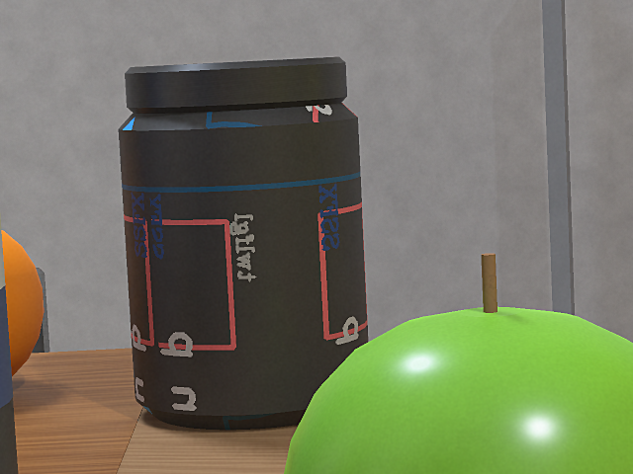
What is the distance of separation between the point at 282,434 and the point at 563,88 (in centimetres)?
251.8

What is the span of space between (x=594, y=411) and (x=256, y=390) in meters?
0.26

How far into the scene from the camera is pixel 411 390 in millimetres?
267

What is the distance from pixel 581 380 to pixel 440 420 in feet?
0.08

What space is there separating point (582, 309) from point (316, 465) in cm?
399.2

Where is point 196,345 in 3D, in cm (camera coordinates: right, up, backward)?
(-3.8, -3.4, -51.5)

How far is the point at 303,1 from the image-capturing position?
395.0cm

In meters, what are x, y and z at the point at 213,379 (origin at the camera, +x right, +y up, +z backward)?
(-0.032, -0.045, -0.514)

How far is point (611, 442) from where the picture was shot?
260mm

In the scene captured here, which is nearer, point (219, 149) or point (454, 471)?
point (454, 471)

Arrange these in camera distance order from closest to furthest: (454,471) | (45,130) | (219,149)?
1. (454,471)
2. (219,149)
3. (45,130)

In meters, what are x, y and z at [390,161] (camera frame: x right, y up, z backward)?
(0.181, 0.186, -4.041)

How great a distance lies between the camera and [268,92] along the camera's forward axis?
508 mm

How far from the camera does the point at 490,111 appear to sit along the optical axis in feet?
13.43

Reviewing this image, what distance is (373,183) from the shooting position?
4.04 m

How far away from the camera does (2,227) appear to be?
12.547ft

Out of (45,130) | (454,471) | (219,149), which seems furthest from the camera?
(45,130)

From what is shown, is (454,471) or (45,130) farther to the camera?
(45,130)

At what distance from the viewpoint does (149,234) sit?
520mm

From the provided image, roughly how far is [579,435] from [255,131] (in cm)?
26.1

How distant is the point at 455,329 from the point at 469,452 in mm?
28

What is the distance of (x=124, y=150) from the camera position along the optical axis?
20.85 inches

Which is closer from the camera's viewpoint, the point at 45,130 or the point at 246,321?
the point at 246,321
